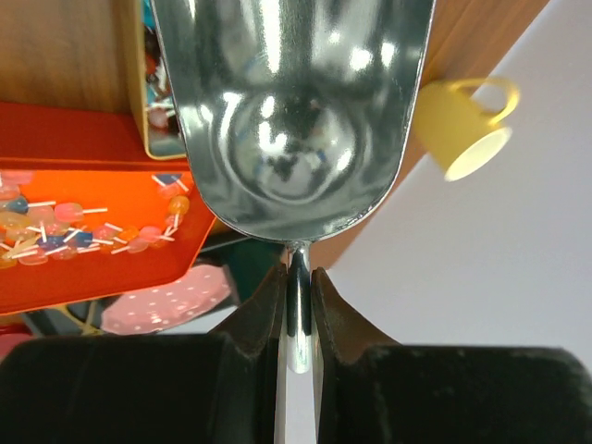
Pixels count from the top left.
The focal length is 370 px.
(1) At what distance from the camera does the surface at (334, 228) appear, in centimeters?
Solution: Its depth is about 12.8 centimeters.
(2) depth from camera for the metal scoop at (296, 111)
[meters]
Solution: The metal scoop at (296, 111) sits about 0.118 meters away.
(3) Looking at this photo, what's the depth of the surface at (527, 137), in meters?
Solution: I'd estimate 0.472 meters.
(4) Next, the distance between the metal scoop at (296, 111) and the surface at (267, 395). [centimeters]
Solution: It comes to 9.0 centimeters.
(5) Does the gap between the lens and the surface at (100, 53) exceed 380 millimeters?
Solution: no
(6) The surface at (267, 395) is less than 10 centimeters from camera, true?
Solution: yes
